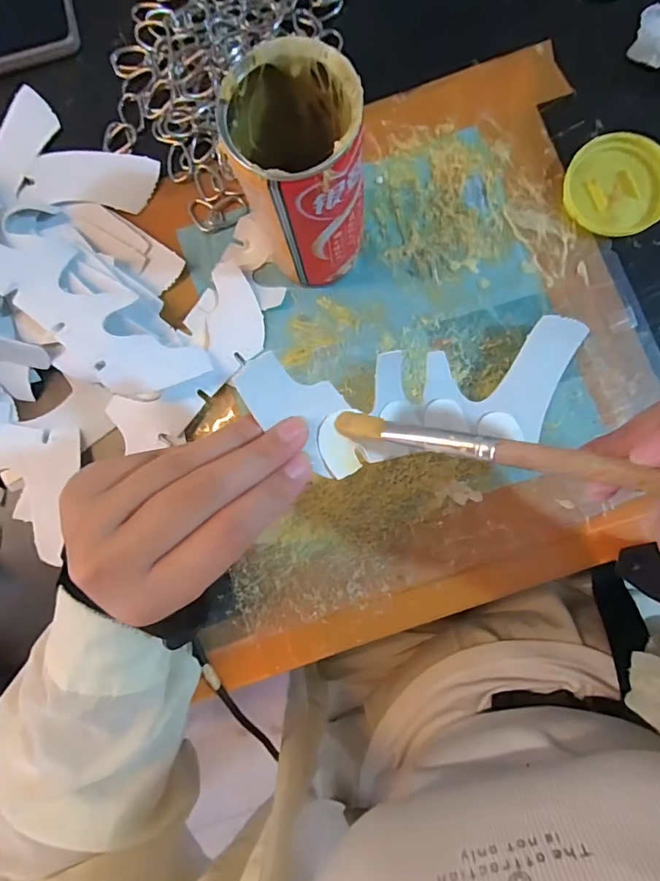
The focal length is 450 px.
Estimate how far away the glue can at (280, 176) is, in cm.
25.8
